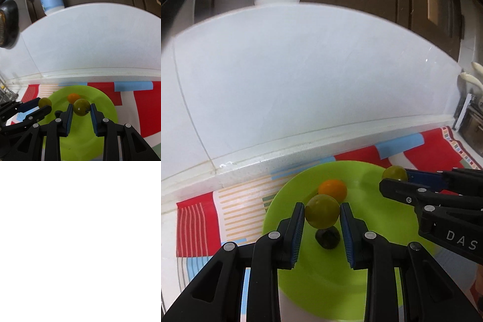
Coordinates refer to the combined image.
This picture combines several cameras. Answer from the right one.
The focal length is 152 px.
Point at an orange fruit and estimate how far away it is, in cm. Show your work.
Position in the image: (333, 189)
Opposite edges: (321, 183), (347, 194)
Apparent size = √((347 − 321)² + (194 − 183)²) = 28 px
Actual size ≈ 3.7 cm
Depth = focal length × actual size / apparent size = 152 × 3.7 / 28 = 20.1 cm
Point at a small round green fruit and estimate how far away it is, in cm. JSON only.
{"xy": [322, 210], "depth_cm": 11.2}
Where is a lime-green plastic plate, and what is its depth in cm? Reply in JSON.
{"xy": [373, 218], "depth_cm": 18.7}
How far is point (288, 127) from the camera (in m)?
0.204
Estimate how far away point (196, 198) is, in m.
0.181
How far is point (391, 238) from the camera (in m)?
0.166
